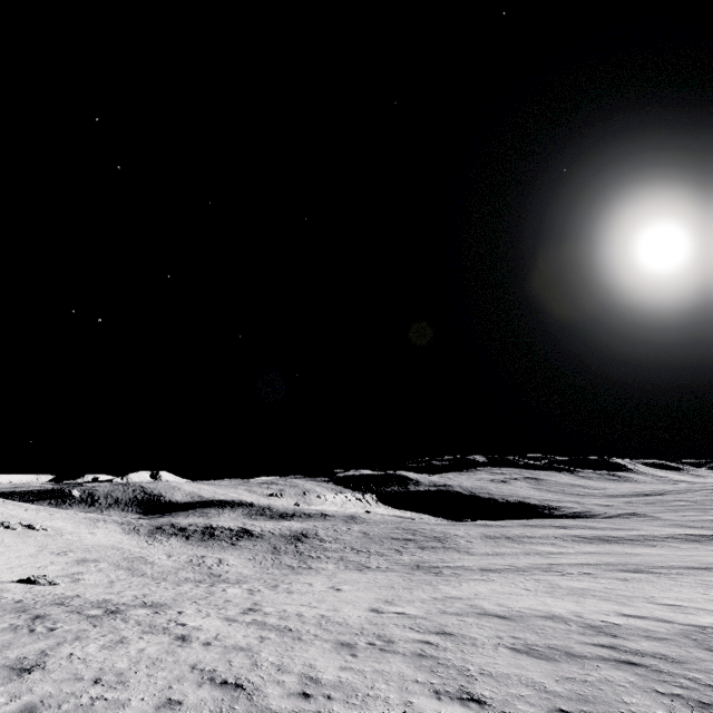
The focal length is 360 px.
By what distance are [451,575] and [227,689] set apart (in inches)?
801

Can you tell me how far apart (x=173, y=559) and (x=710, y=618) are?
40.5 meters

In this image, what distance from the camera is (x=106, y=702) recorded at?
5.62m

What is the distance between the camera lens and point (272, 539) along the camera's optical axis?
49.5 meters

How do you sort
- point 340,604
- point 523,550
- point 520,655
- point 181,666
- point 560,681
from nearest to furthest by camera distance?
point 560,681 → point 181,666 → point 520,655 → point 340,604 → point 523,550

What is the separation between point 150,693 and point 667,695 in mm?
8683

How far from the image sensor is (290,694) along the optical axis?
597 cm

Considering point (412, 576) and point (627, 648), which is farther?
point (412, 576)

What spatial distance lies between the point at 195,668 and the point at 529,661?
683 centimetres

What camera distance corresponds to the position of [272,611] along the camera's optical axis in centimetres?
1309

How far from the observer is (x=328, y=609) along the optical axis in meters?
13.3

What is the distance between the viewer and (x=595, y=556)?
1280 inches

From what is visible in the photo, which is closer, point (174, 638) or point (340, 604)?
point (174, 638)

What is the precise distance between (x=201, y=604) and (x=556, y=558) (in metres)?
29.9

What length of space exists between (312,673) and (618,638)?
7734mm

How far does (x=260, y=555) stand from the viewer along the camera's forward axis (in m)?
39.7

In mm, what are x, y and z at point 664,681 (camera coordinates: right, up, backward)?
(5616, -5921, -6500)

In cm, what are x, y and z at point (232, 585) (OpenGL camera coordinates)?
(-830, -1530, -2383)

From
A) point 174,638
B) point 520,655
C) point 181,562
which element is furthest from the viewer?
point 181,562

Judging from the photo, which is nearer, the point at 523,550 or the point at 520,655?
the point at 520,655

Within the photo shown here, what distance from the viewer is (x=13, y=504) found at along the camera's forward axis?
57.6 m

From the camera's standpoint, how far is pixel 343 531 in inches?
2170

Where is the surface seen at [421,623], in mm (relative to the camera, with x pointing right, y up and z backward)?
(1955, -8005, -10695)
